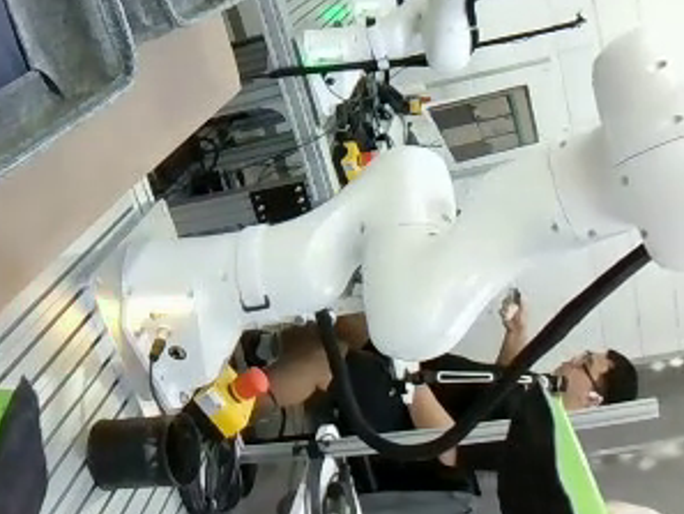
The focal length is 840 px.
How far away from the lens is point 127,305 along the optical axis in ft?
3.114

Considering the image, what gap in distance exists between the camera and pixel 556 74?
11.967 ft

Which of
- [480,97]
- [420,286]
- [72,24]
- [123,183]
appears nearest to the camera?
[72,24]

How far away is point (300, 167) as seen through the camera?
2.098 metres

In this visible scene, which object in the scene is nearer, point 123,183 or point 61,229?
point 61,229

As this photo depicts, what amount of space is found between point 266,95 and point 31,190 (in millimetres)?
1434

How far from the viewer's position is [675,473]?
3651mm

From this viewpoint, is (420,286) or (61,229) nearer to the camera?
(61,229)

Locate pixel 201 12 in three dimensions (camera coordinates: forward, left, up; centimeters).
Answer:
(86.0, 14.7, 26.1)

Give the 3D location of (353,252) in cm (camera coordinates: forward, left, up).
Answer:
(92.9, -1.3, 0.5)

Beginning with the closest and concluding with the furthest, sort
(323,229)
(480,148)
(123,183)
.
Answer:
(123,183), (323,229), (480,148)

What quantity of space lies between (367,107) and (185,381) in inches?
57.07

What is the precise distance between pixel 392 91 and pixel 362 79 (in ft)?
0.986

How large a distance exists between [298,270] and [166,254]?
167mm

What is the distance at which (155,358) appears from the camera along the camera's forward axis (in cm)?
95.9

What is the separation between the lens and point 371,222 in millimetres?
913

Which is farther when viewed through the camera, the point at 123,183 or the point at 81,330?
the point at 81,330

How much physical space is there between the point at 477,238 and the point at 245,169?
140.0cm

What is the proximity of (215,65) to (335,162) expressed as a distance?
1121 millimetres

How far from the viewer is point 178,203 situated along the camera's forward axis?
214.3cm

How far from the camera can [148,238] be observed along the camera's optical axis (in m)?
1.029

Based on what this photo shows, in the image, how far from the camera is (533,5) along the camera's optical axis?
11.741 ft

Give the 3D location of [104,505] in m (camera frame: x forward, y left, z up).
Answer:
(0.877, 0.257, -0.280)
